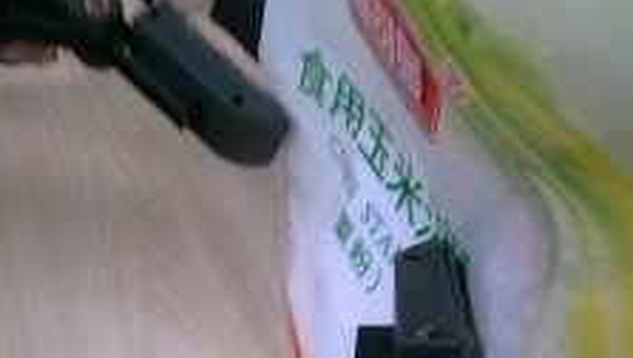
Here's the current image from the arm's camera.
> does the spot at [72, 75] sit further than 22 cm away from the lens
yes
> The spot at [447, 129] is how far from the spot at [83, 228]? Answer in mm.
around 232 mm
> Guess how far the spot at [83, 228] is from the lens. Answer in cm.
around 29.0 cm
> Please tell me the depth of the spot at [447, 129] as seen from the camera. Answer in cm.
around 9.6 cm
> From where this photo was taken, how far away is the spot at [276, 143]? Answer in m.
around 0.148 m
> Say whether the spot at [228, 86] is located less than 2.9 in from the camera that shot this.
no
